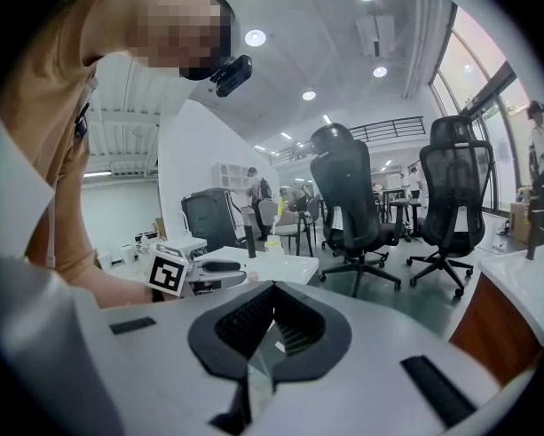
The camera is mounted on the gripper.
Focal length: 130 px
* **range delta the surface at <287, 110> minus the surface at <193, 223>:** 3.45 meters
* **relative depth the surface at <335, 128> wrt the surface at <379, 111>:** -2.67 meters
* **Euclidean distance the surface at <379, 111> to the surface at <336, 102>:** 1.71 meters
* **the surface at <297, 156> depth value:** 5.99 meters
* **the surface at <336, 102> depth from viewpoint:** 4.08 meters
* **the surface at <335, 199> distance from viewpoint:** 0.84 meters
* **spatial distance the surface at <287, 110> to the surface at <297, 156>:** 2.20 meters
